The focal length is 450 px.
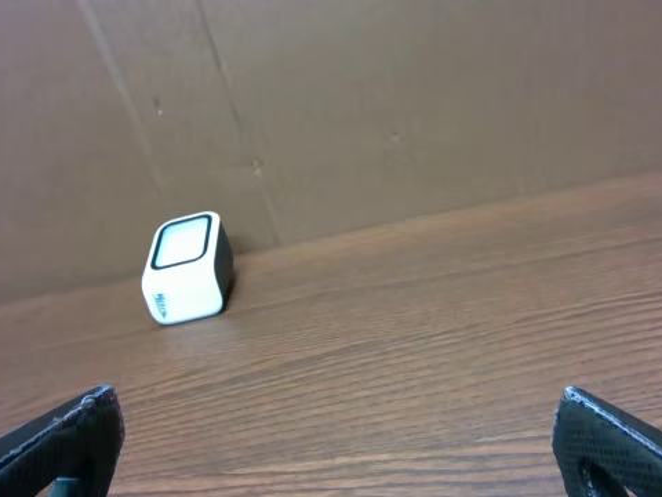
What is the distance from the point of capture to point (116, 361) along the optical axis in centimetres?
49.7

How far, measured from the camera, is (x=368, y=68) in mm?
551

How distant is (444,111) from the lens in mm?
567

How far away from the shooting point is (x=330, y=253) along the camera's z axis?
1.967 feet

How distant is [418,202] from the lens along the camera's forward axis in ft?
2.048

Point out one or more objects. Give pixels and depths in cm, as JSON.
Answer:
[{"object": "brown cardboard back wall", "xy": [451, 95], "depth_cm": 55.7}]

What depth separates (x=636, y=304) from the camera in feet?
1.200

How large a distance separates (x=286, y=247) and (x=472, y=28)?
372 mm

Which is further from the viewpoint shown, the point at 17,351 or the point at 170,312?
the point at 17,351

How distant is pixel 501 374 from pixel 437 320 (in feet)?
0.287

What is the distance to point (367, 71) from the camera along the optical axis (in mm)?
553

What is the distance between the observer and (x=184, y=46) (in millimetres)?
557

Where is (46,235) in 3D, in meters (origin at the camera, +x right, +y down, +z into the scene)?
(-0.450, -0.021, 0.706)

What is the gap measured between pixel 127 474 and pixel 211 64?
18.23 inches

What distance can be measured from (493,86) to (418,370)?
374 millimetres

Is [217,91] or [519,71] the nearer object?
[519,71]

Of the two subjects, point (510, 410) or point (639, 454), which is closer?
point (639, 454)

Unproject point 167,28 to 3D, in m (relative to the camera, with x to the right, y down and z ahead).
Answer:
(-0.201, -0.272, 0.549)
